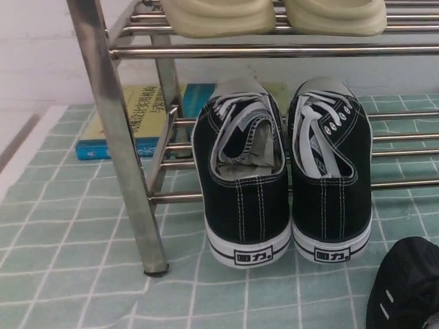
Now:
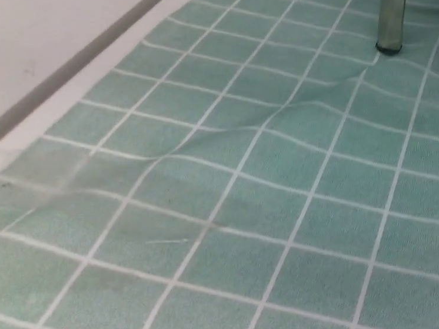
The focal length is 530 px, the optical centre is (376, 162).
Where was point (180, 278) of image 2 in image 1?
out of view
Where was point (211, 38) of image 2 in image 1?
out of view
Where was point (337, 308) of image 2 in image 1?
out of view
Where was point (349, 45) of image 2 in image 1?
[120, 279]
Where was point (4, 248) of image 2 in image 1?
out of view
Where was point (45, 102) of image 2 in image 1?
out of view
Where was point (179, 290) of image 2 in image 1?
out of view
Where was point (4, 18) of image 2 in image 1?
out of view
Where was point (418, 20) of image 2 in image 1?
[184, 231]
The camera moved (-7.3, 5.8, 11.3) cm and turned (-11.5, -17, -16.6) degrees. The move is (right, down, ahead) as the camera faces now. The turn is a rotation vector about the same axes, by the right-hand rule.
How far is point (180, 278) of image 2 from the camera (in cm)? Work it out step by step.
In image 1: out of view, so can't triangulate
Depth ≈ 29.4 cm
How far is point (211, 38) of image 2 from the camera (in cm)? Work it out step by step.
In image 1: out of view, so can't triangulate
Depth ≈ 48.6 cm
